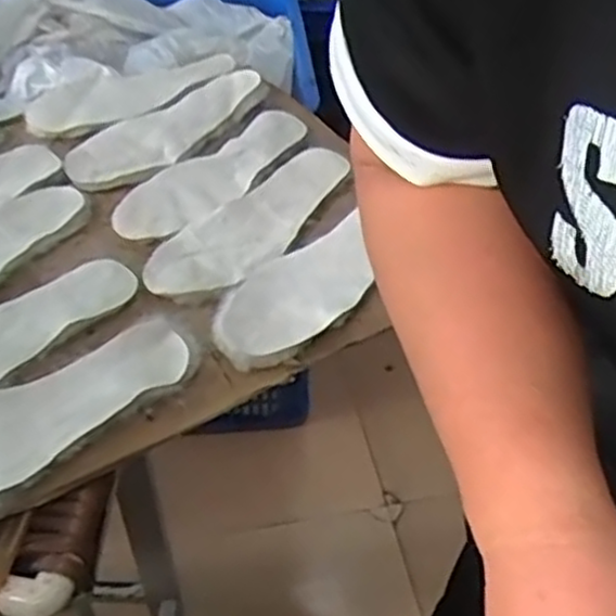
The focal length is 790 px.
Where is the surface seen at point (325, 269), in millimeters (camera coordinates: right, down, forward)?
(16, -34, 707)

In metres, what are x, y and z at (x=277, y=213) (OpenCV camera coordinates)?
(-0.030, -0.091, 0.764)

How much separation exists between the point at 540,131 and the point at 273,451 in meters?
1.086

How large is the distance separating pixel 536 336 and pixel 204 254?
0.465m

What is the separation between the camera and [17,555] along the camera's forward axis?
533 mm

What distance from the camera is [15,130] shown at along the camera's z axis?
86.1 centimetres

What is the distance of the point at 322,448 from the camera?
1339 millimetres

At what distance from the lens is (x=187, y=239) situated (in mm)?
744

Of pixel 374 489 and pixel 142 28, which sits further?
pixel 374 489

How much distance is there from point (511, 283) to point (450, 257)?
0.029 m

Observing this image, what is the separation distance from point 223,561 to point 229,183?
63.1 cm

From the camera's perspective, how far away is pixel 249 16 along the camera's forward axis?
115.7cm

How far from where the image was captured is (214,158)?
0.835 meters

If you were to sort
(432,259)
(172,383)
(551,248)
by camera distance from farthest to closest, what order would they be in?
(172,383), (432,259), (551,248)

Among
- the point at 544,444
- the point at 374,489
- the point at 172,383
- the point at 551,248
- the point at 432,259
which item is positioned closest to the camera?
the point at 544,444

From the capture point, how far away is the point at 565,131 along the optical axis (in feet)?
0.830

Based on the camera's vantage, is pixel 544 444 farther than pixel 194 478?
No

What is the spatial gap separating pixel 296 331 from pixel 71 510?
8.67 inches

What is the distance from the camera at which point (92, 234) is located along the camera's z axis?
29.91 inches

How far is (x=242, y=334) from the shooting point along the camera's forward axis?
0.642 meters

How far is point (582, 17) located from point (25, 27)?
0.984 meters

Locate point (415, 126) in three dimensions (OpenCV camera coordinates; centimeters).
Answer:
(4.0, -6.8, 29.6)

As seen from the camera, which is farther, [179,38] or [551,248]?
[179,38]
